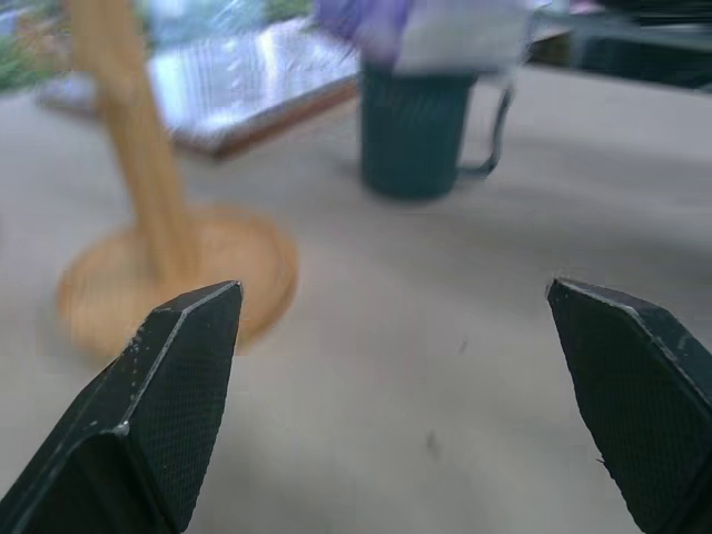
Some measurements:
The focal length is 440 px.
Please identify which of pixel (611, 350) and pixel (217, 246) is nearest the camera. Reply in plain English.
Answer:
Pixel (611, 350) is closer.
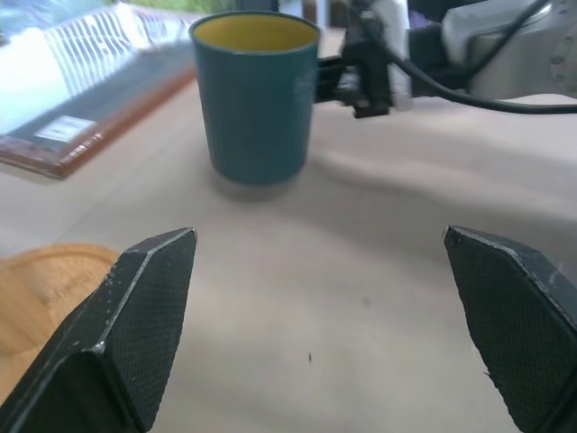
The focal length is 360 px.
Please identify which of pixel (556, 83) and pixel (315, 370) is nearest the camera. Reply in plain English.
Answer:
Pixel (315, 370) is closer.
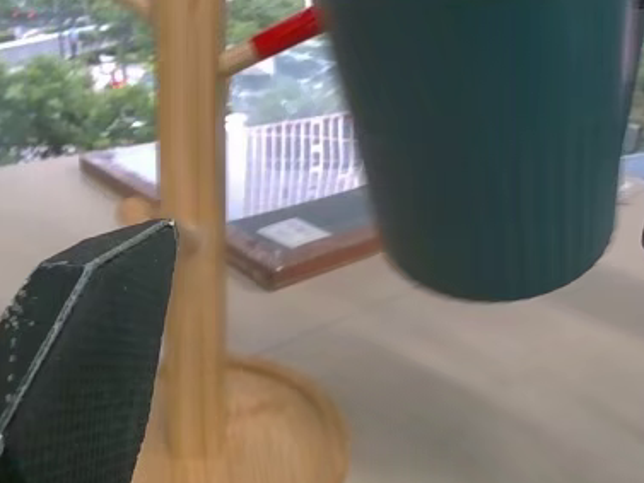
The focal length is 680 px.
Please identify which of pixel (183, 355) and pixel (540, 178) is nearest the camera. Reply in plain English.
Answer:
Pixel (540, 178) is closer.
